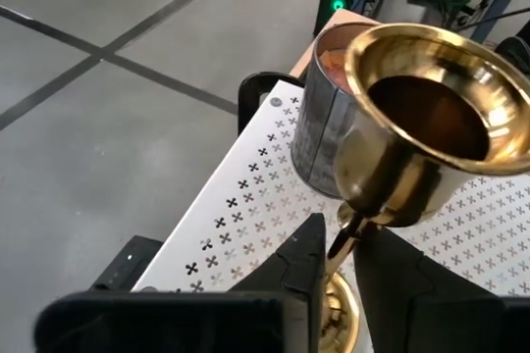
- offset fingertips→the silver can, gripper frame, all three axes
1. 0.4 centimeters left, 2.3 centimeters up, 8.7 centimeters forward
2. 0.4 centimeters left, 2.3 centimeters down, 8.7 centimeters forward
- 1
